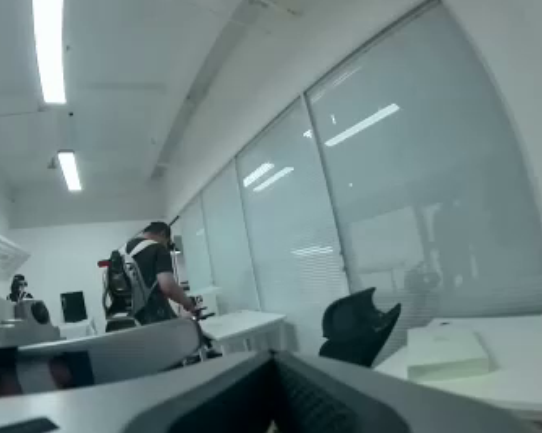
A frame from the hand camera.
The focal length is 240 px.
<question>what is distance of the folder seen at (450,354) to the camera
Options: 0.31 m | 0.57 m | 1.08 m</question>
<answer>0.57 m</answer>
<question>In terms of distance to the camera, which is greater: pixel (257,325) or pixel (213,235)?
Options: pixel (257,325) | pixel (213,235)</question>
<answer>pixel (213,235)</answer>
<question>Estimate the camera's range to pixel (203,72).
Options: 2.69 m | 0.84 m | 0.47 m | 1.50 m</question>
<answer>2.69 m</answer>
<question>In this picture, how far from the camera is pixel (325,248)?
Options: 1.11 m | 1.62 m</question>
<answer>1.62 m</answer>
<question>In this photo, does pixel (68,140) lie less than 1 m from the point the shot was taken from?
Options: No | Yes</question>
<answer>No</answer>
